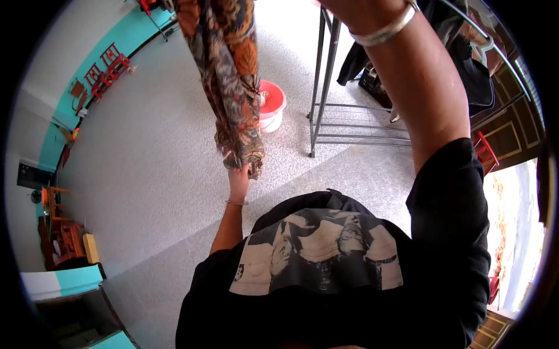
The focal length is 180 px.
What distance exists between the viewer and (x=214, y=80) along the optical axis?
0.186 meters

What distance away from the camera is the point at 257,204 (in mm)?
1434

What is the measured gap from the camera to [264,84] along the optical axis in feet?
4.250

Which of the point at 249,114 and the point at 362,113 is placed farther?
the point at 362,113

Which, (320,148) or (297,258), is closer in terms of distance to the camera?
(297,258)

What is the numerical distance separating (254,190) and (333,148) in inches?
29.23

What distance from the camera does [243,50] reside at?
152 mm

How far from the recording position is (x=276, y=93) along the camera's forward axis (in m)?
1.239

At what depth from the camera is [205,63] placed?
0.158 m

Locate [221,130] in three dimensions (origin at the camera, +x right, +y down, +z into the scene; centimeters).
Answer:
(-12.0, -11.0, 35.2)

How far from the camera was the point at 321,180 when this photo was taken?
1409mm

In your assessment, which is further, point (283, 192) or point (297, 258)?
point (283, 192)

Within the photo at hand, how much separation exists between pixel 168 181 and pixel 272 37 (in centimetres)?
217.1

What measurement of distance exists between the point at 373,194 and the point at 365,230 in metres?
1.294

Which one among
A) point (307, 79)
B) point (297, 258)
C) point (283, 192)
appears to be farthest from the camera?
point (307, 79)

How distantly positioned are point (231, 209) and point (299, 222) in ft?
0.813

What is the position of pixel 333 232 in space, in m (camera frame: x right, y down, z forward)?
(0.071, 0.066, 0.223)

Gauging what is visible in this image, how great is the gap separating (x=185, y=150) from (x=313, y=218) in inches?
65.53

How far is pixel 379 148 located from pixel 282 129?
2.919 ft

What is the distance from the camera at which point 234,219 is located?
454mm

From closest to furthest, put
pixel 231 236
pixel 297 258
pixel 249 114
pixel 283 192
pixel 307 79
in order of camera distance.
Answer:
pixel 297 258, pixel 249 114, pixel 231 236, pixel 283 192, pixel 307 79

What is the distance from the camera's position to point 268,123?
1.220 m

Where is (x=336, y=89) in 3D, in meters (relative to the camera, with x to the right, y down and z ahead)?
(0.565, -0.911, 1.518)
